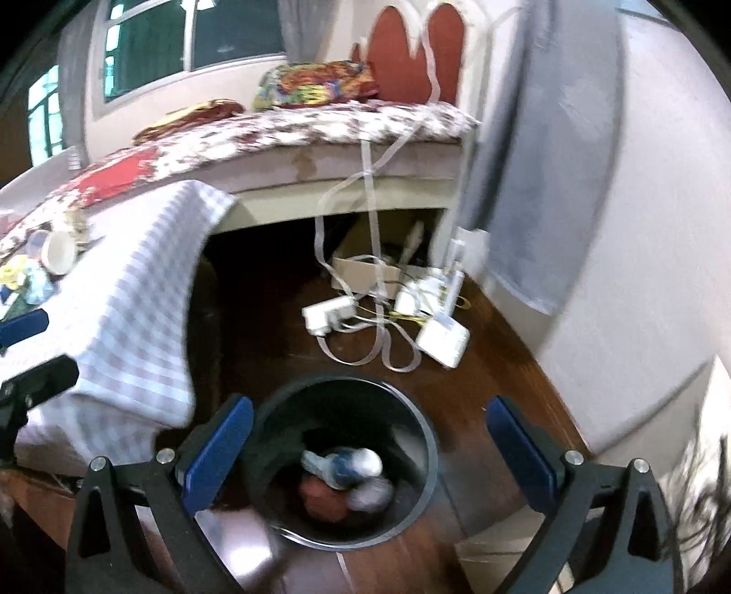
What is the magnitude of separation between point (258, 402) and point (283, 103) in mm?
1296

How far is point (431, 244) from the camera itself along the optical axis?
92.3 cm

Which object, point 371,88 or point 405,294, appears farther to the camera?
point 371,88

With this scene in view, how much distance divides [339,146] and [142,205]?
445 mm

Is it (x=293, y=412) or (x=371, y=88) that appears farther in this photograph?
(x=371, y=88)

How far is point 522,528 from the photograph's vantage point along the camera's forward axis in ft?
0.96

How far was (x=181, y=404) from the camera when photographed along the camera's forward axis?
21.7cm

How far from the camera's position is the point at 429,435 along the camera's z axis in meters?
0.32

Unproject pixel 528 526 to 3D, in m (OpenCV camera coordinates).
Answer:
(0.253, 0.336, 0.294)

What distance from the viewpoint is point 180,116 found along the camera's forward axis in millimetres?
785

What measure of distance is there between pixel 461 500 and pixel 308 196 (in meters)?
0.77

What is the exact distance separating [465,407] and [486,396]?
0.224 feet

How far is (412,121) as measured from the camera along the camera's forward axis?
1.826ft

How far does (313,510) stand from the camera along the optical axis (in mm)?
397

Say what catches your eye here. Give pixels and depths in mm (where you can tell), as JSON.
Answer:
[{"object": "round dark trash bin", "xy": [418, 430], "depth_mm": 345}, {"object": "white cup", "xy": [57, 251]}]

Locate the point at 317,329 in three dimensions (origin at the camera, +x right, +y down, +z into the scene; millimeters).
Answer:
(-133, 39, 715)

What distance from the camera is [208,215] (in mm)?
500

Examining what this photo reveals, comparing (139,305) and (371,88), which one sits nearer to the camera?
(139,305)
